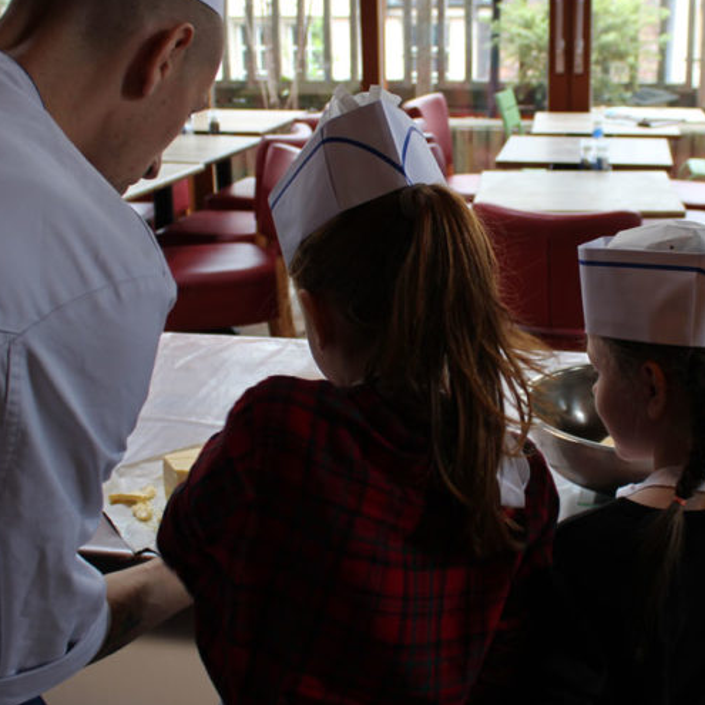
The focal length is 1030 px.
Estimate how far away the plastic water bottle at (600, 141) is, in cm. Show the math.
Edges: (597, 113), (603, 170)
Real size: about 22.2 cm
Size in pixels = sqrt((603 - 597)^2 + (170 - 113)^2) = 57 px
Distance from the camera = focal length * real size / size in pixels = 1030 * 22.2 / 57 = 401.2 cm
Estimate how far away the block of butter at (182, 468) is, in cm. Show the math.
Edges: (196, 445), (166, 499)
Real size: about 7.6 cm
Size in pixels = sqrt((196 - 166)^2 + (499 - 445)^2) = 62 px
Distance from the camera = focal length * real size / size in pixels = 1030 * 7.6 / 62 = 126.3 cm
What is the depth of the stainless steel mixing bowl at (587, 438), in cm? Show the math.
Edges: (547, 373), (612, 495)
Real size: about 16.9 cm
Size in pixels = sqrt((612 - 547)^2 + (495 - 373)^2) = 138 px
Distance from the camera = focal length * real size / size in pixels = 1030 * 16.9 / 138 = 126.1 cm
